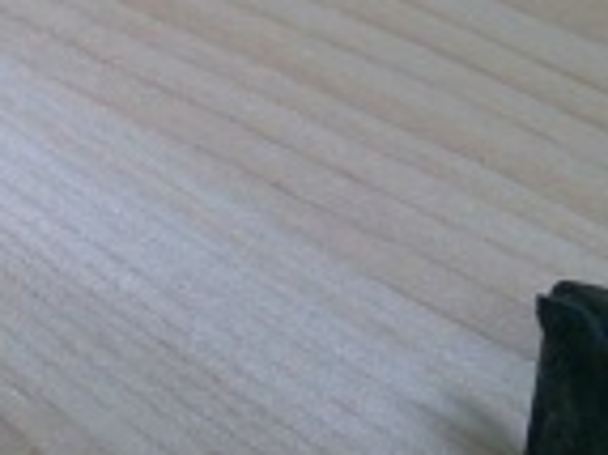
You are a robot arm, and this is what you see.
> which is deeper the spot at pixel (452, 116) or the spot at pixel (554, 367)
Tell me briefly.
The spot at pixel (452, 116), it's more distant.
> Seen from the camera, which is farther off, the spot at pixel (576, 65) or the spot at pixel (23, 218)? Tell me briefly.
The spot at pixel (576, 65) is deeper.
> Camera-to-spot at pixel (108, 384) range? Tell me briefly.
Looks like 104 mm.
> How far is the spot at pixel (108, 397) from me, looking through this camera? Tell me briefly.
Somewhere near 103 mm.
